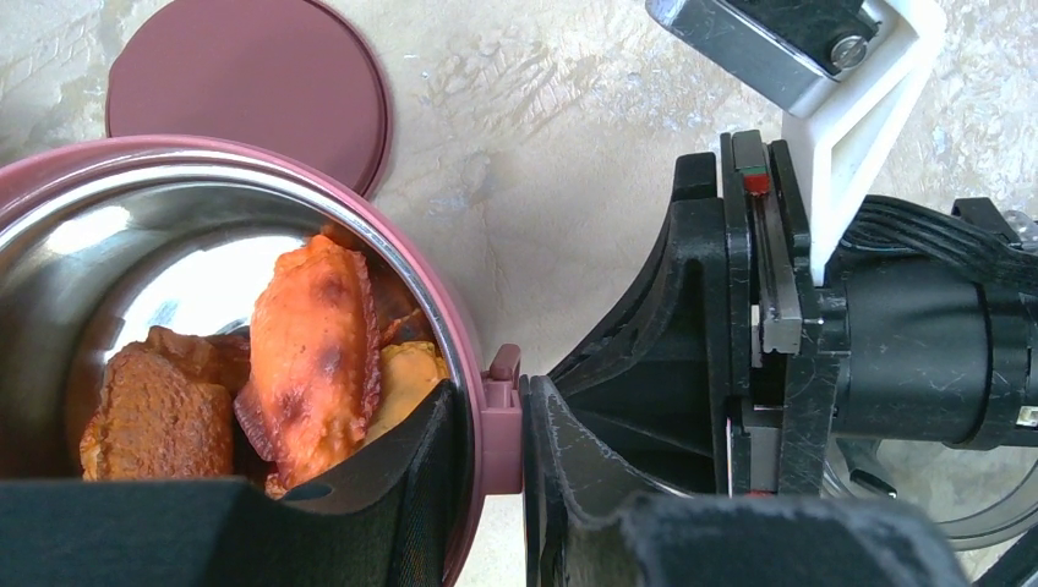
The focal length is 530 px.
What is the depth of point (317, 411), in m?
0.137
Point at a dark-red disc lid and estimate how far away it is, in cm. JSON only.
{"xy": [250, 72], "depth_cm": 26.9}
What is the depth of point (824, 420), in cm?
12.2
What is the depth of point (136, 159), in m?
0.123
